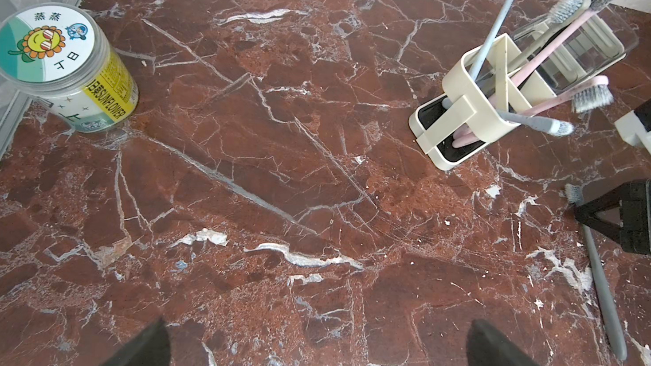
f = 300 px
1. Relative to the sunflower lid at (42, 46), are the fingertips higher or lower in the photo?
lower
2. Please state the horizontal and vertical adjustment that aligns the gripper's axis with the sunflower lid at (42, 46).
left 0.233 meters, up 0.060 meters
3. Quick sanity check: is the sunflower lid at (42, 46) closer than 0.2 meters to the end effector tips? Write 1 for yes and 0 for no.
0
